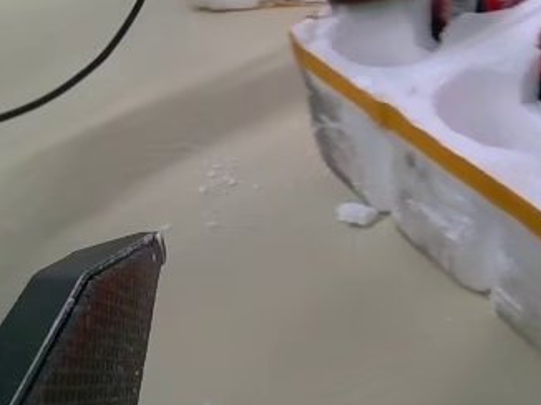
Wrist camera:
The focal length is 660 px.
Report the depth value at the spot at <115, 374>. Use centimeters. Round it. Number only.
8
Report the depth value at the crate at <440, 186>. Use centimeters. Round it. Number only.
32
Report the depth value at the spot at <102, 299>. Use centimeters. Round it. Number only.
8
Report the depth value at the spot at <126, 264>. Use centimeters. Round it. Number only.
9
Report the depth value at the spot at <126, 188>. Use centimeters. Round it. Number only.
46
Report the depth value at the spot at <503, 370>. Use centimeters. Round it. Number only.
33
